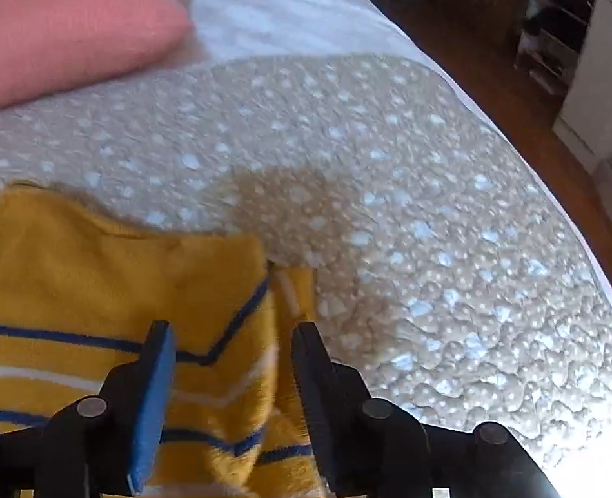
How much larger is the depth of the point at 387,195 than that of the point at 11,490?
Options: 25 centimeters | 17 centimeters
Answer:
25 centimeters
Going by depth from the camera, is the point at 204,425 the nearer one relative to the point at 136,214?
Options: Yes | No
Answer:
Yes
Does the point at 24,372 lie farther from the camera than the point at 147,417?
Options: Yes | No
Answer:
Yes
I want to know how far the point at 187,89 is from the camera.
Options: 40 centimeters | 61 centimeters | 93 centimeters
Answer:
40 centimeters
The point at 387,195 and the point at 11,490: distance?
Options: 29 centimeters | 85 centimeters | 144 centimeters | 50 centimeters
Answer:
29 centimeters
